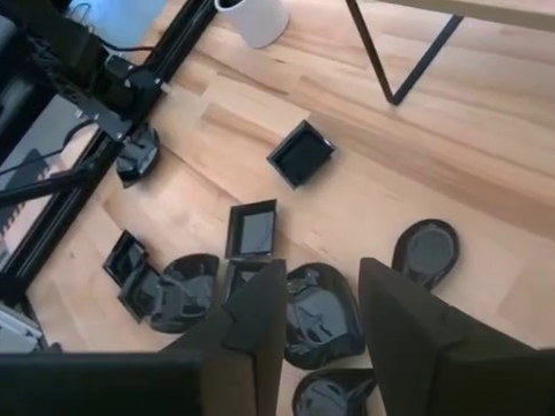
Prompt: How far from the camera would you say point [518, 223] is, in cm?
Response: About 28.5 cm from the camera.

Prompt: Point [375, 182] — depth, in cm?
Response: 36.5 cm from the camera.

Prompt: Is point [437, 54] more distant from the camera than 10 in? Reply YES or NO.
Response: YES.

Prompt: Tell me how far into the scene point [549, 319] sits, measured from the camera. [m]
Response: Close to 0.254 m.

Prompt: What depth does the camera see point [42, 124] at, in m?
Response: Approximately 0.862 m.

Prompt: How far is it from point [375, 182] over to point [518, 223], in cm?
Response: Close to 12.8 cm.

